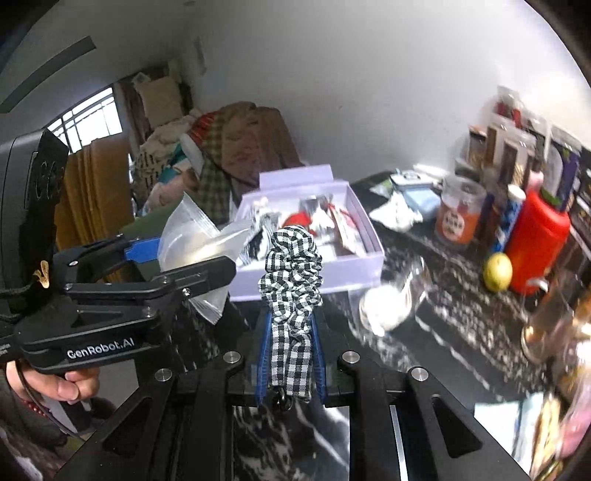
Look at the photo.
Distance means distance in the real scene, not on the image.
### Compute the norm of the vector from the spot at pixel [135, 90] to the spot at pixel [310, 359]. Tell me briefly.
Somewhere around 3.598m.

### what is distance of the spot at pixel [147, 419] to the camera
Tell me briefly.
0.041m, roughly.

### Please compute the straight-line distance between the spot at pixel [147, 419] and the spot at pixel [199, 147]. Tell me briefly.
Roughly 0.906m in a straight line.

